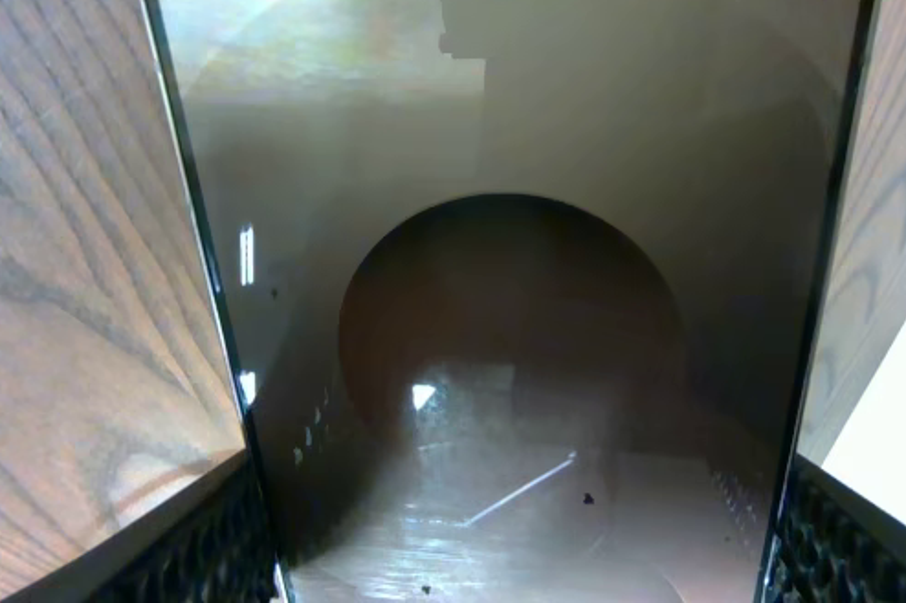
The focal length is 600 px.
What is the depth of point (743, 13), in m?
0.07
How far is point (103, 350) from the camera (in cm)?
22.7
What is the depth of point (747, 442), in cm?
9.2
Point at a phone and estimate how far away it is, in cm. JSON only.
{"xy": [516, 132], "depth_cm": 7.6}
